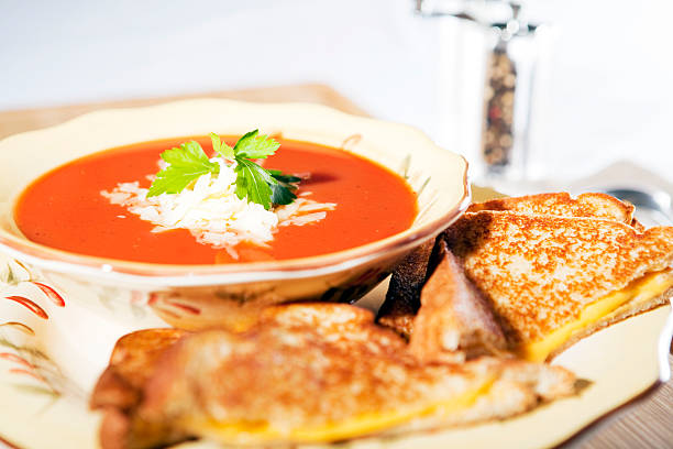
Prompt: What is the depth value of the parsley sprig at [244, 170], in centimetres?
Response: 42

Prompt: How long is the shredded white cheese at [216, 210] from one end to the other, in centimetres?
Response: 8

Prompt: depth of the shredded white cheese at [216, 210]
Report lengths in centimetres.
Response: 41

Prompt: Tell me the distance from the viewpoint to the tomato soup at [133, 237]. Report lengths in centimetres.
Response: 40

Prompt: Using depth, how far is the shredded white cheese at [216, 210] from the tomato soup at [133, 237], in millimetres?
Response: 32

